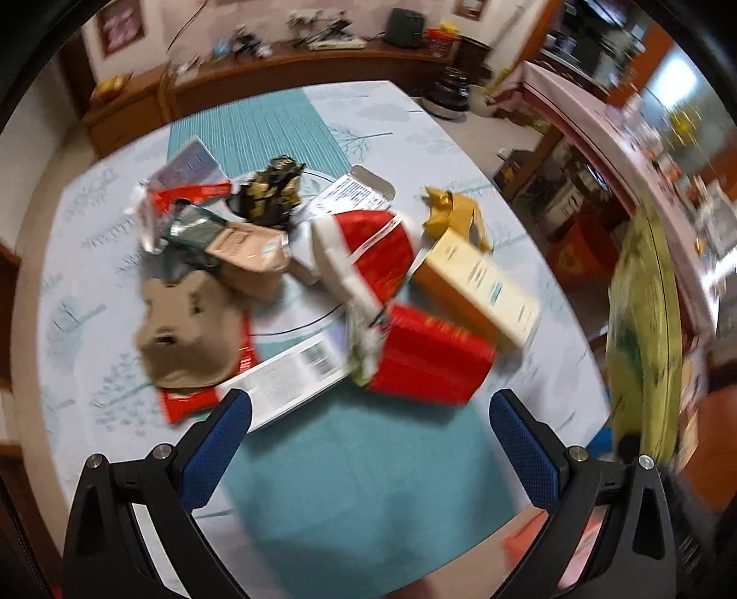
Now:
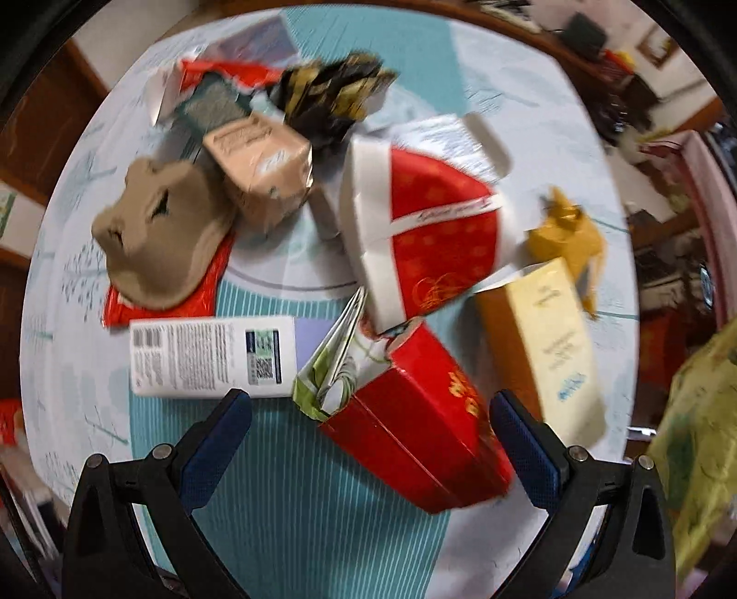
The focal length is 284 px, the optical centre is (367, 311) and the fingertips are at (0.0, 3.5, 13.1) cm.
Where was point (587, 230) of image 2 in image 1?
[462, 201]
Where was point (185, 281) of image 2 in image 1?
[230, 354]
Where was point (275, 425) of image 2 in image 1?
[339, 410]
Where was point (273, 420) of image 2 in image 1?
[335, 403]
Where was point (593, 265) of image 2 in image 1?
[476, 220]
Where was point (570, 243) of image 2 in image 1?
[452, 216]
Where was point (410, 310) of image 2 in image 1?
[382, 300]
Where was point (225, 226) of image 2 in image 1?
[240, 306]
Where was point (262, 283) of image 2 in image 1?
[283, 332]
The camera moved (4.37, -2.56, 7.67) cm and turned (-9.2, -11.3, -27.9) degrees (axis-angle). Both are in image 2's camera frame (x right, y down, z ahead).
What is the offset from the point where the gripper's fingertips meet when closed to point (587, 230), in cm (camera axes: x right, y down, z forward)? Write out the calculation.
In image 1: (462, 201)
Lens distortion: too large to triangulate
Estimated depth ≈ 15.2 cm
Right of the camera ≈ 15.9 cm
Down from the camera ≈ -5.9 cm
From the fingertips = (right, down, depth) - fingertips = (15.9, -5.9, 15.2) - (0.0, 3.5, 13.1) = (15.9, -9.4, 2.1) cm
If I closed now, would that point be between the fingertips? no
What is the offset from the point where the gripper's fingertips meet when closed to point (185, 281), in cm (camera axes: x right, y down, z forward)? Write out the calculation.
In image 1: (230, 354)
Lens distortion: too large to triangulate
Estimated depth ≈ 13.6 cm
Right of the camera ≈ -10.3 cm
Down from the camera ≈ -1.7 cm
From the fingertips = (right, down, depth) - fingertips = (-10.3, -1.7, 13.6) - (0.0, 3.5, 13.1) = (-10.3, -5.2, 0.5) cm
If I closed now, would that point be between the fingertips? no
